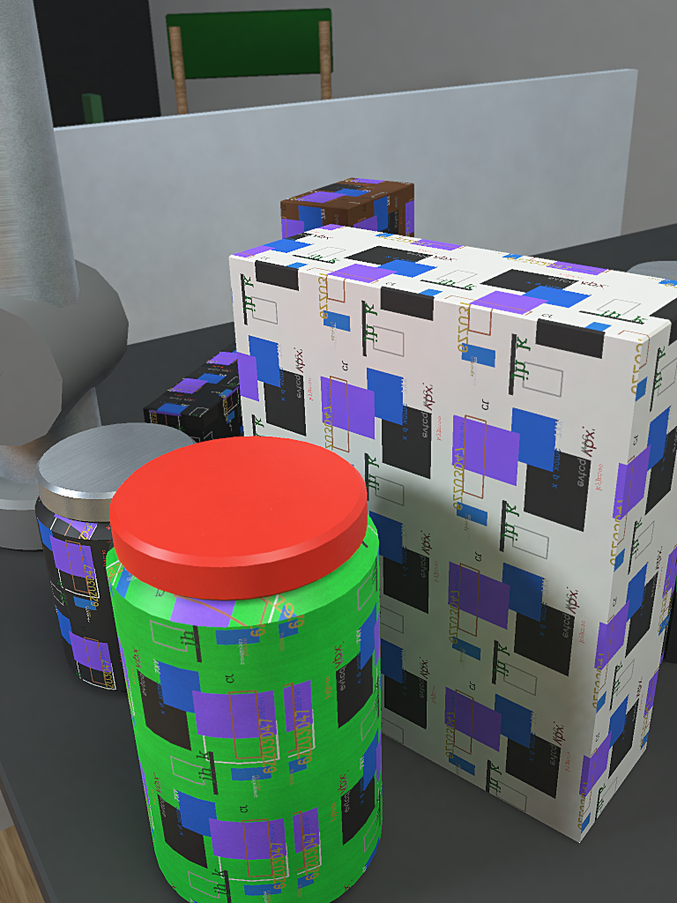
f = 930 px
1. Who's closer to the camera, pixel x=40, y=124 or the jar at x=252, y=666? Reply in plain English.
Pretty sure it's the jar at x=252, y=666.
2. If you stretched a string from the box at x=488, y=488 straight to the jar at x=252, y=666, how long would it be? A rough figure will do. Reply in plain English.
roughly 4 in
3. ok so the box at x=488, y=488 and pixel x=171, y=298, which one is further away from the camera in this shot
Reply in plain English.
Looks like pixel x=171, y=298.
